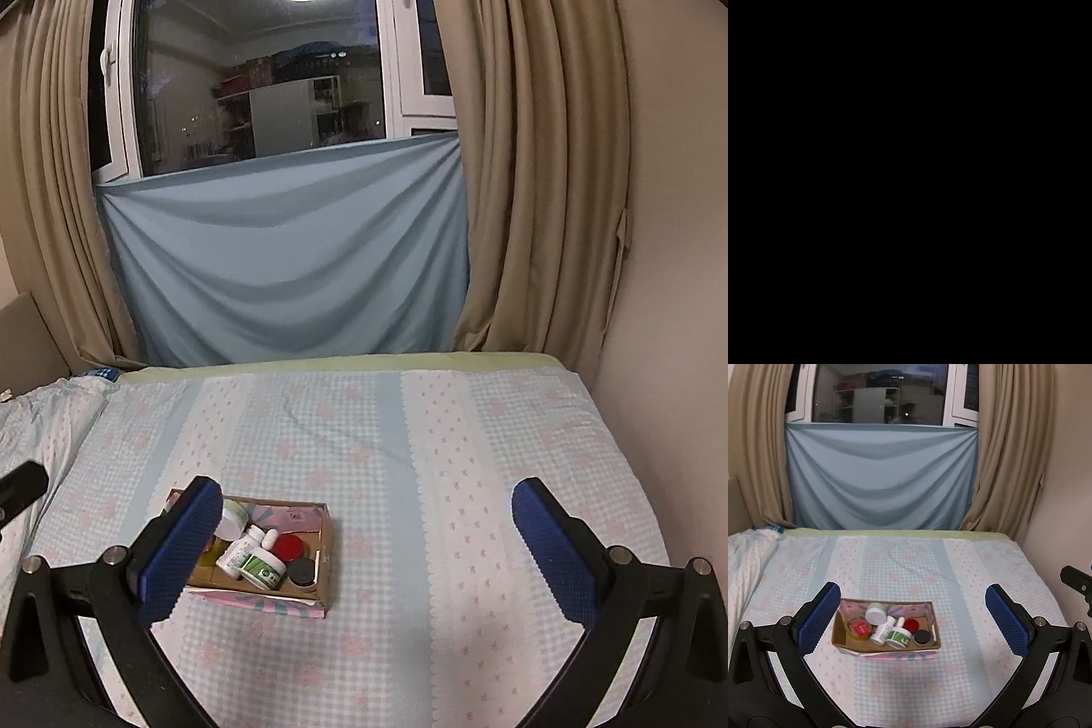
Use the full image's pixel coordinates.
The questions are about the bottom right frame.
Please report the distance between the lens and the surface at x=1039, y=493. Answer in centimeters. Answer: Its depth is about 92.1 cm.
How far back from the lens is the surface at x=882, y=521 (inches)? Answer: It's 45.7 in away.
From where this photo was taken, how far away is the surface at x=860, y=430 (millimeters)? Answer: About 817 mm.
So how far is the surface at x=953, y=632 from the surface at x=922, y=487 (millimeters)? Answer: 838 mm or so.
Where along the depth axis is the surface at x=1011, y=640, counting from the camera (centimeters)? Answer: Close to 6.9 cm.
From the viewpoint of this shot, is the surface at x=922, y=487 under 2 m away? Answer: Yep
